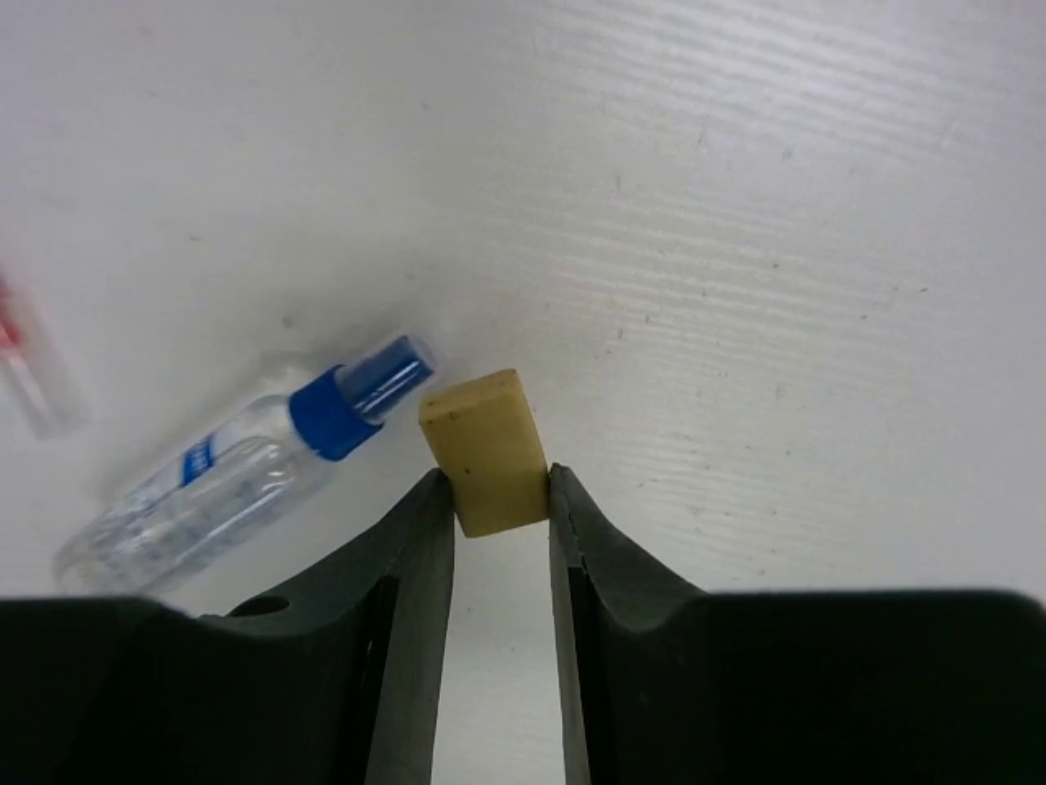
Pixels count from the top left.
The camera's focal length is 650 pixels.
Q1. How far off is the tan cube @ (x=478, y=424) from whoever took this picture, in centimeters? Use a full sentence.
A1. Along the camera's viewing axis, the tan cube @ (x=478, y=424) is 13.4 centimeters out.

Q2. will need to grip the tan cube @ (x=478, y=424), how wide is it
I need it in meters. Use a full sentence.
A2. A gripper closing on the tan cube @ (x=478, y=424) needs an opening of about 0.021 meters.

